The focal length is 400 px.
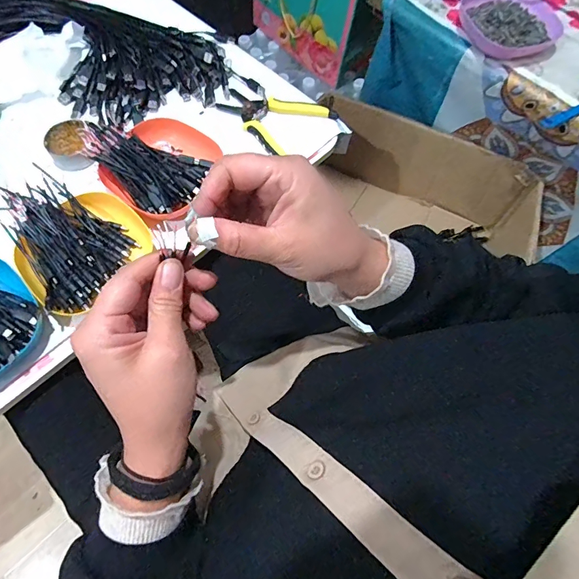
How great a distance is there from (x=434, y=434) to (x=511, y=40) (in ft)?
2.061

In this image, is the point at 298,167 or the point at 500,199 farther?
the point at 500,199

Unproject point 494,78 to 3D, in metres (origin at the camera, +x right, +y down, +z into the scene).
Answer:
(0.307, -0.319, 0.626)

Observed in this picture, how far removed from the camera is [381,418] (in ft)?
0.916

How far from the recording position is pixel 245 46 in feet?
3.408

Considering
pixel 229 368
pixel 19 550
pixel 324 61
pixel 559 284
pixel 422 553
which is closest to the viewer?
pixel 422 553

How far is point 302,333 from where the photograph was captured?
0.506m

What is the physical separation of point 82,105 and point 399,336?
1.743 ft

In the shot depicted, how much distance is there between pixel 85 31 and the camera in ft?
1.910

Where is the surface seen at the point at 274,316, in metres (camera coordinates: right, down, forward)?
(-0.021, 0.033, 0.510)

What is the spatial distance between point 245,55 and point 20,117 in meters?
0.344

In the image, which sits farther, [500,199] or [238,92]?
[500,199]

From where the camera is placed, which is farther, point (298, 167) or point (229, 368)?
point (229, 368)

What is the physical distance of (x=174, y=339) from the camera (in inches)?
9.14

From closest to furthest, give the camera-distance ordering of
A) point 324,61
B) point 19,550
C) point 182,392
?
1. point 182,392
2. point 19,550
3. point 324,61

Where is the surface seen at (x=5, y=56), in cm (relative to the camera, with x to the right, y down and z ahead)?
(-41.8, -34.2, 55.4)

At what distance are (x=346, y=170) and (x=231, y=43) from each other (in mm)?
378

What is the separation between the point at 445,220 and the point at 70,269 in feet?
2.427

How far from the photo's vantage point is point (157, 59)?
0.567 meters

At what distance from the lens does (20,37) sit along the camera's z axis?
1.843 feet

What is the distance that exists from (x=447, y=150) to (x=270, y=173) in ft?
2.092

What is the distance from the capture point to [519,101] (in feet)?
2.050

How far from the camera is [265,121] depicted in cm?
55.5
